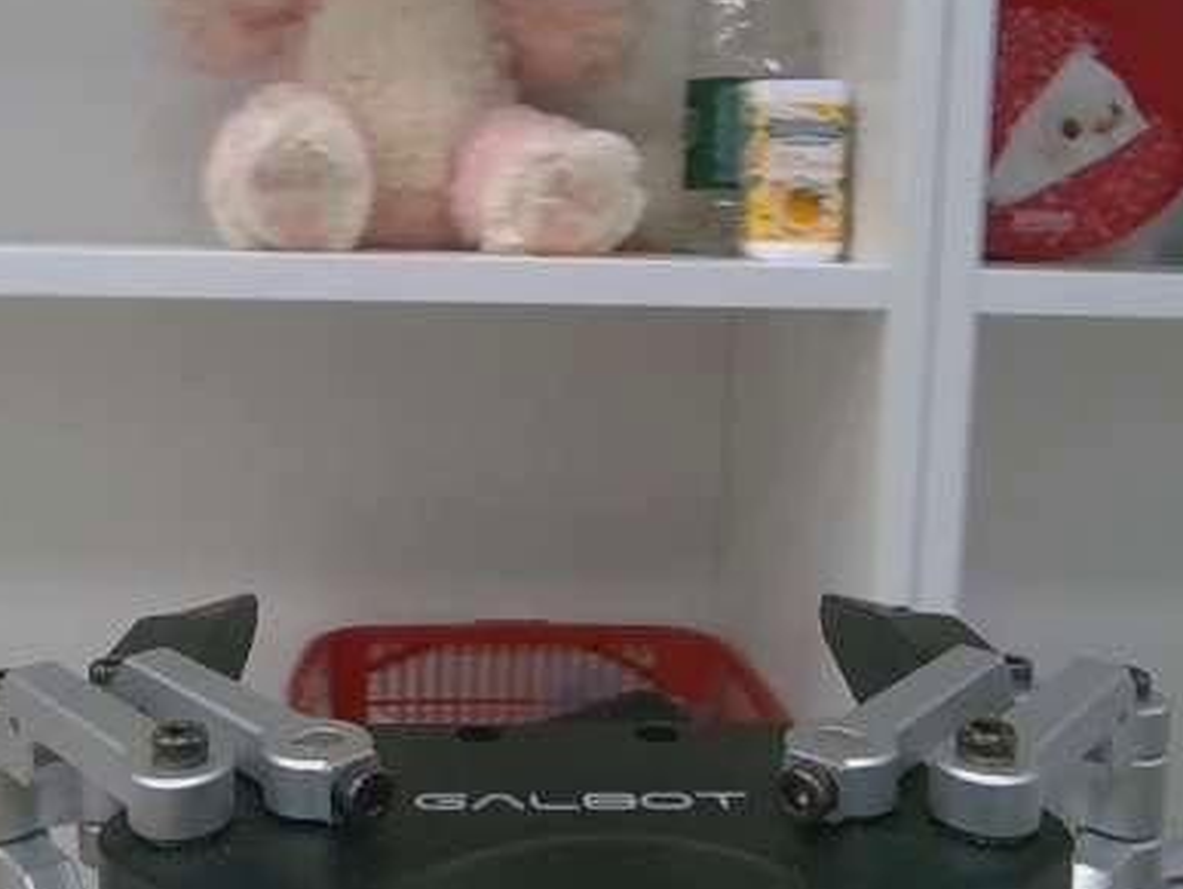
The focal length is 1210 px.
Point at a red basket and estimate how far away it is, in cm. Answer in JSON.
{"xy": [470, 669], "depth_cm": 73.5}
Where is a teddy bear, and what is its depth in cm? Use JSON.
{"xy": [403, 19], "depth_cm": 58.4}
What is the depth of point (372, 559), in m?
0.734
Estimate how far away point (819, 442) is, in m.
0.574
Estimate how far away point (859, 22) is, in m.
0.528
